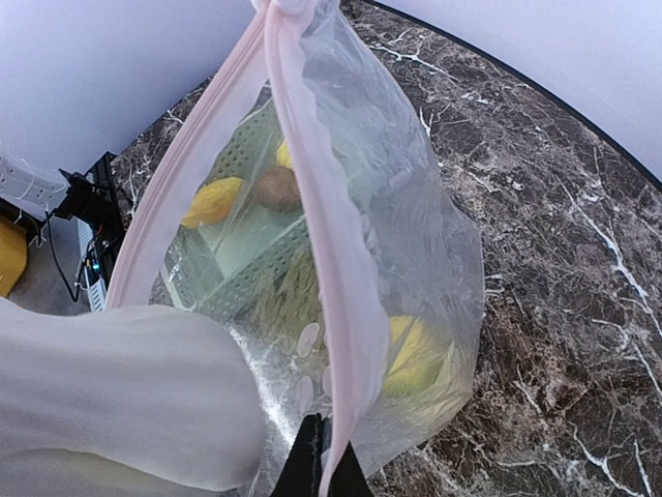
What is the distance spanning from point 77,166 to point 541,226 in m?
0.98

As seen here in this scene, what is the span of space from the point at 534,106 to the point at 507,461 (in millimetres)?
482

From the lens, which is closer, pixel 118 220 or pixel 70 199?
pixel 70 199

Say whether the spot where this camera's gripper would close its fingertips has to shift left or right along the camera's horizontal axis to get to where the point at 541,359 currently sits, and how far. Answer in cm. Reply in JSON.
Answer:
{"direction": "right", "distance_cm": 24.0}

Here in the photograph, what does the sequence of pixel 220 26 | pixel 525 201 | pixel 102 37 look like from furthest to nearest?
pixel 220 26
pixel 102 37
pixel 525 201

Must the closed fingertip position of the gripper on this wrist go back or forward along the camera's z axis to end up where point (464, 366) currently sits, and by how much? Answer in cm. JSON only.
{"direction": "forward", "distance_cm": 24.6}

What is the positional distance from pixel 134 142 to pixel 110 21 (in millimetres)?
292

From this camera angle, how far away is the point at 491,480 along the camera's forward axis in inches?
11.42

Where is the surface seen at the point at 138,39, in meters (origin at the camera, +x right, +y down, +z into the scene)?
(-0.401, -0.457, 0.611)

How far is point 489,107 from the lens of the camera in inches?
18.32

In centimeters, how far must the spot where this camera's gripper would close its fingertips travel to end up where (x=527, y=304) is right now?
34.7

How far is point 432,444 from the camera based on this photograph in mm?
328

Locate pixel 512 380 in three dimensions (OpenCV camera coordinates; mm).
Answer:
(206, 141, 327)

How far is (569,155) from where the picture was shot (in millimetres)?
396

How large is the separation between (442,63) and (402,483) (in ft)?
2.03

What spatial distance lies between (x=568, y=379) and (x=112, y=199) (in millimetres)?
842

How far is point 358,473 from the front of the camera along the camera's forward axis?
2.52 inches

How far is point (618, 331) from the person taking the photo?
0.30m

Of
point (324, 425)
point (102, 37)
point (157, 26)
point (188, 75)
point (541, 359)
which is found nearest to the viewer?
point (324, 425)

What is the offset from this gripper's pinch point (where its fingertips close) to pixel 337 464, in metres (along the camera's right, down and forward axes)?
(0.003, -0.005, -0.026)

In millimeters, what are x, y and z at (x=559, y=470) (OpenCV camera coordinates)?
(254, 236, 268)

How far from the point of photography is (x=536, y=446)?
0.948 feet

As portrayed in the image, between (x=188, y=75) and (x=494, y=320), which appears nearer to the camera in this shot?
(x=494, y=320)

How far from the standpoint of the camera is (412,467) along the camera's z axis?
0.32 meters

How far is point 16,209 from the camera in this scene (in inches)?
26.23

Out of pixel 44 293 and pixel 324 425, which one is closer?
pixel 324 425

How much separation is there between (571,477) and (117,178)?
0.94m
